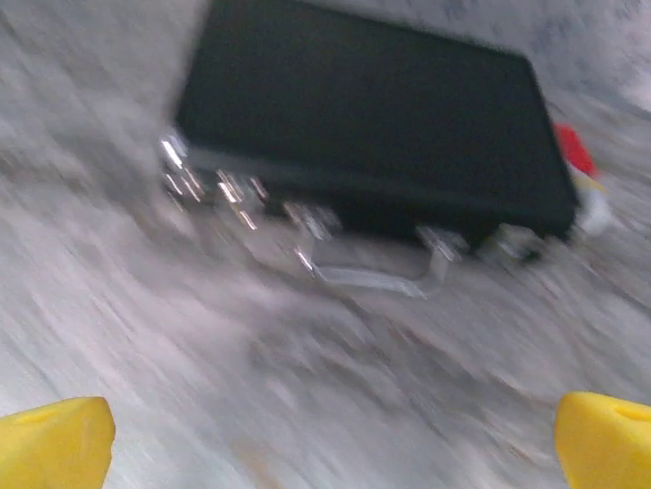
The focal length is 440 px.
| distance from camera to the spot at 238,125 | 275 millimeters. |
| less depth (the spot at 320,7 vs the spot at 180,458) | The spot at 180,458. |
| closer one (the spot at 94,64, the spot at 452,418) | The spot at 452,418. |
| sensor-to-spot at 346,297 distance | 304 millimeters. |
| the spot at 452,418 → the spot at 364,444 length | 62 millimeters. |
